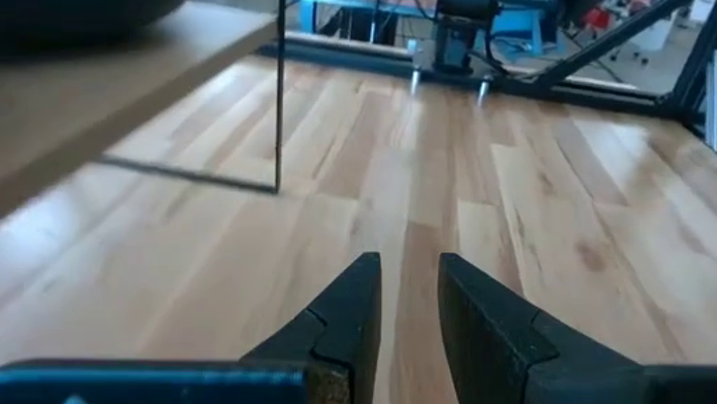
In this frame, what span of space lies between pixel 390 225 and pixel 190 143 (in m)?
0.22

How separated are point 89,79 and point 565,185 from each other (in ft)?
1.41

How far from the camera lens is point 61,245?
31.1 centimetres

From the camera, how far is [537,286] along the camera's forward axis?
0.32 metres

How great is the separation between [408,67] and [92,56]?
1.879 feet

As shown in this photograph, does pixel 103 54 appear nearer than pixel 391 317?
Yes

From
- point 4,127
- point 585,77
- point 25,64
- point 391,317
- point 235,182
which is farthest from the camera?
point 585,77

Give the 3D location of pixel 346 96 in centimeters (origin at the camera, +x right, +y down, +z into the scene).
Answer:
(-1.7, -14.4, 61.3)

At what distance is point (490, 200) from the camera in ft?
1.37

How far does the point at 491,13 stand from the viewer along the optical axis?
0.63 m

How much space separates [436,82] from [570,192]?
0.33 meters

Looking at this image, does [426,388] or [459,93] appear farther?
[459,93]

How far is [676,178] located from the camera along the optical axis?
0.50 metres

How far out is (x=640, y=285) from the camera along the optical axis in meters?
0.33

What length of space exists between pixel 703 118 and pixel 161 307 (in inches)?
30.37

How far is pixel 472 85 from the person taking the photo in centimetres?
69.3

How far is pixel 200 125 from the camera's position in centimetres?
48.7

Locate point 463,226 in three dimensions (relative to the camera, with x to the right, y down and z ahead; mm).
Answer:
(89, 21, 376)

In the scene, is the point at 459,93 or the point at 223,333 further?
the point at 459,93

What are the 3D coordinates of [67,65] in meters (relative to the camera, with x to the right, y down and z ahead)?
(-0.118, -0.055, 0.183)

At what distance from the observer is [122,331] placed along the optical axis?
0.842 ft

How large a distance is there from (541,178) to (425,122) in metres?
0.16

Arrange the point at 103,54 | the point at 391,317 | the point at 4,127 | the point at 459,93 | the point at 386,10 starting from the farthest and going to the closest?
the point at 386,10, the point at 459,93, the point at 391,317, the point at 103,54, the point at 4,127
